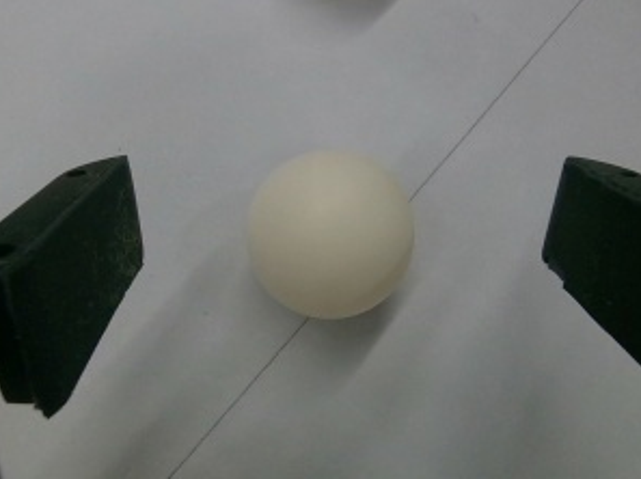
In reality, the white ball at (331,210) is 37 millimetres wide.
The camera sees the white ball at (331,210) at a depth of 98 millimetres.
